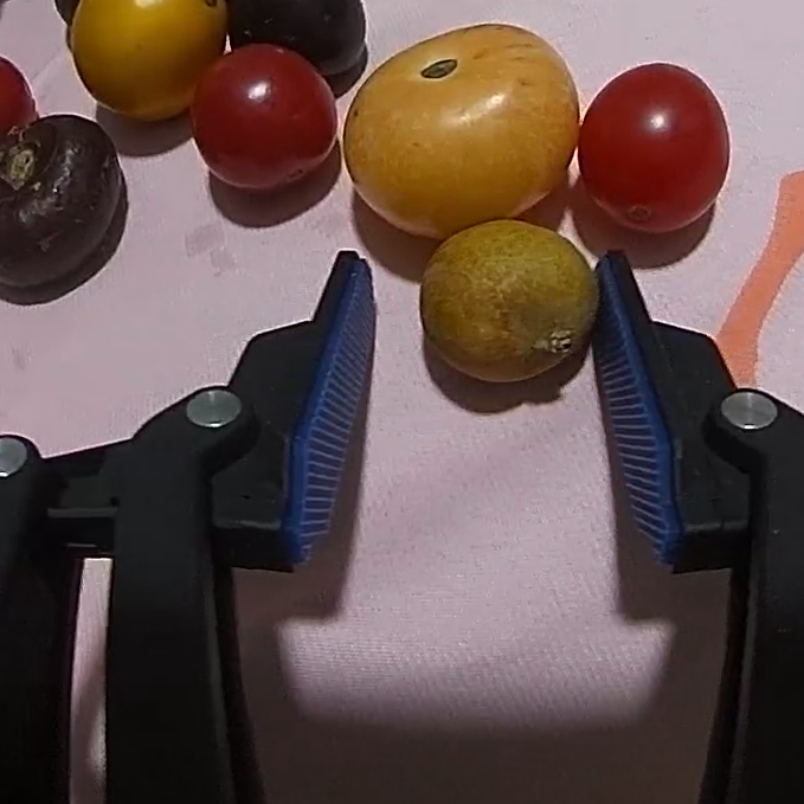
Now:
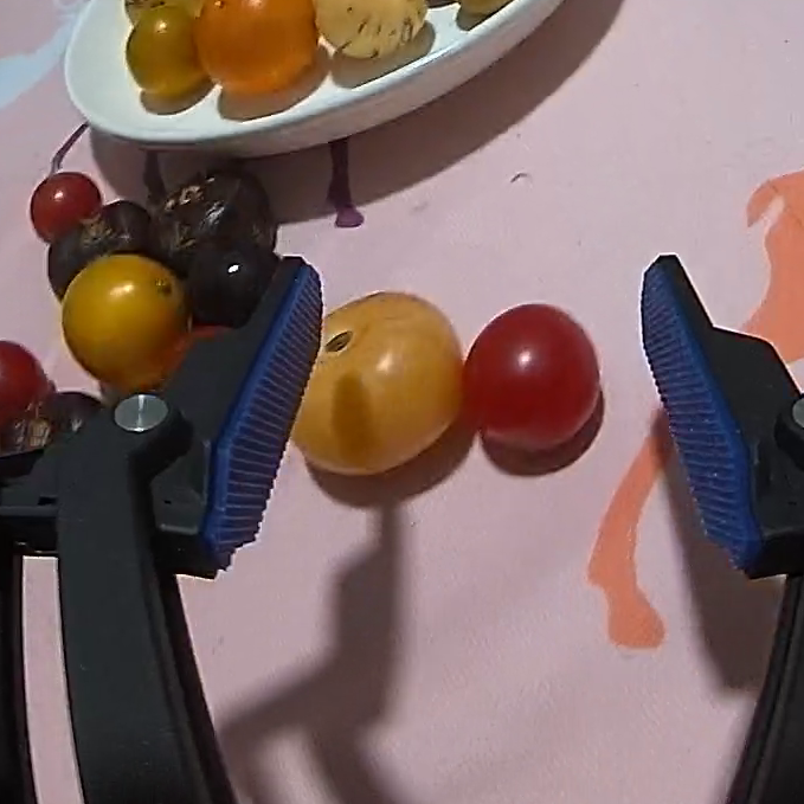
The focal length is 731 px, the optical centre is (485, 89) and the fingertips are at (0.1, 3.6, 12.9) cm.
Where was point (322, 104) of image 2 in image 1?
out of view
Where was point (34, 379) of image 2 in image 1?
[22, 101]
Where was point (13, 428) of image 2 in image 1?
out of view
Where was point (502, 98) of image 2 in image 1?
out of view
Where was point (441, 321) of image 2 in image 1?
[559, 64]
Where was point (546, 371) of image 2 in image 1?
[681, 139]
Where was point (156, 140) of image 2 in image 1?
out of view
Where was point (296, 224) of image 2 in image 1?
out of view
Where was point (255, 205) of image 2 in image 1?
out of view
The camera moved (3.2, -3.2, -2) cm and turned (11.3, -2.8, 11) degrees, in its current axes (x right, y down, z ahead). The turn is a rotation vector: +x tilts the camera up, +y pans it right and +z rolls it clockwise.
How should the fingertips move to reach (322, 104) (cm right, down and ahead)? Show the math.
In image 1: out of view, so can't triangulate
Depth by eye: about 20.4 cm
Right of the camera = (x - centre x) * depth / focal length = (322 - 485) * 20.4 / 731 = -4.5 cm
Down from the camera = (y - centre y) * depth / focal length = (104 - 89) * 20.4 / 731 = 0.4 cm
From the fingertips = (right, down, depth) - fingertips = (-4.5, 0.4, 20.4) - (0.1, 3.6, 12.9) = (-4.6, -3.2, 7.5) cm
Is that point where the fingertips would close? no
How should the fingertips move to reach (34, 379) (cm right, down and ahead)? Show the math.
In image 1: (22, 101)
Lens distortion: too large to triangulate
Depth by eye: about 17.7 cm
Right of the camera: about -13.6 cm
Down from the camera: about 8.8 cm
From the fingertips = (right, down, depth) - fingertips = (-13.6, 8.8, 17.7) - (0.1, 3.6, 12.9) = (-13.7, 5.2, 4.8) cm
Is that point where the fingertips would close? no
